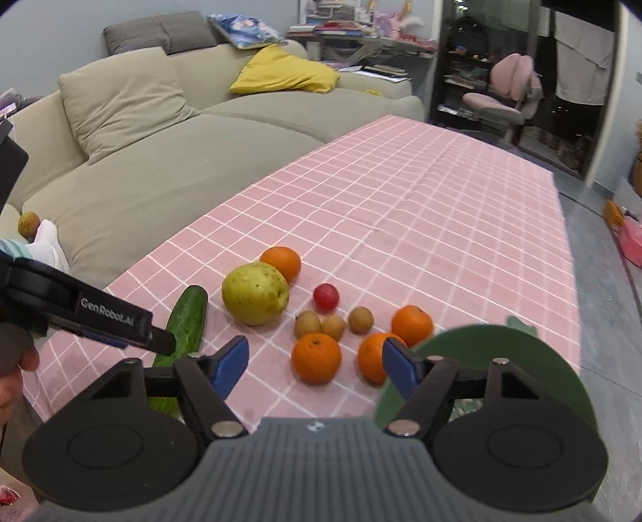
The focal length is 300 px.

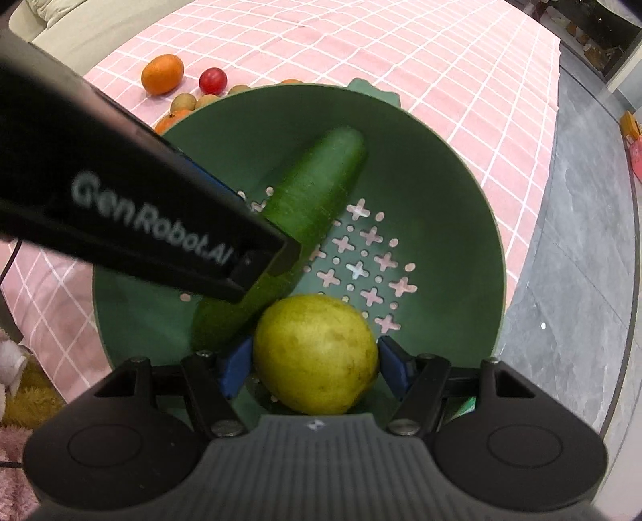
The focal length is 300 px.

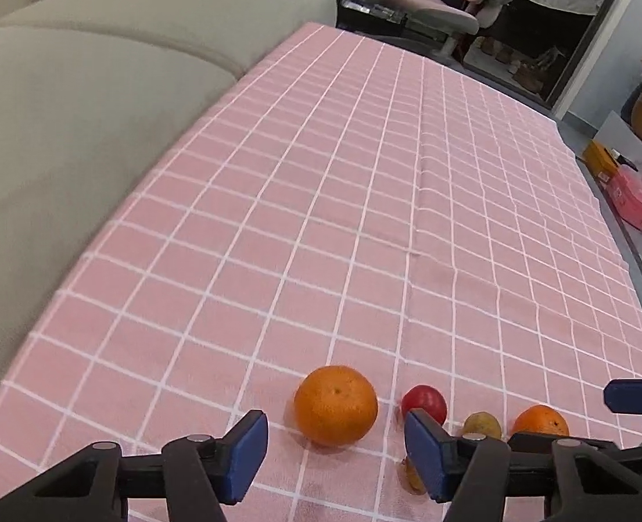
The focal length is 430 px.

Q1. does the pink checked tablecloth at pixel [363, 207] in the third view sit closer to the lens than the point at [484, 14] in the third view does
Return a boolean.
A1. True

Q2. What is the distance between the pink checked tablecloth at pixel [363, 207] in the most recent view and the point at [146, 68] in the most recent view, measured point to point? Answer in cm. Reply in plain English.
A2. I get 38.3 cm.

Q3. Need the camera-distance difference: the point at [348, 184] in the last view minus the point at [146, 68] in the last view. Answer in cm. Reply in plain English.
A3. -10.6 cm, approximately.

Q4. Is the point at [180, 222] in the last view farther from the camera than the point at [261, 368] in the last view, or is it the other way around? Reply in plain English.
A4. The point at [180, 222] in the last view is further away.

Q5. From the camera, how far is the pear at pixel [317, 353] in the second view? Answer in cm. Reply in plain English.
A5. I'd estimate 11.0 cm.

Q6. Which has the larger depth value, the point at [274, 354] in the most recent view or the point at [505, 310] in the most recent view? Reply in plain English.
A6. The point at [505, 310] in the most recent view sits farther back.

